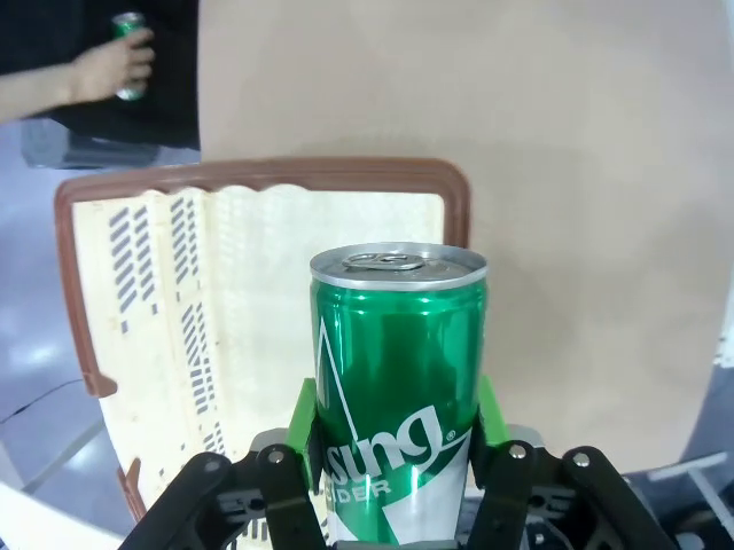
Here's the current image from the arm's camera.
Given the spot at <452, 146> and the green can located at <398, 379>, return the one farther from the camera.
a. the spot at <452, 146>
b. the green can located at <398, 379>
a. the spot at <452, 146>
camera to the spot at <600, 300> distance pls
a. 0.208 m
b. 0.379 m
b. 0.379 m
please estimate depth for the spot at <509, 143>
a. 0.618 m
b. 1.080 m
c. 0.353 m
c. 0.353 m
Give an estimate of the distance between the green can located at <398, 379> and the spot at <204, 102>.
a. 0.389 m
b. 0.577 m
a. 0.389 m
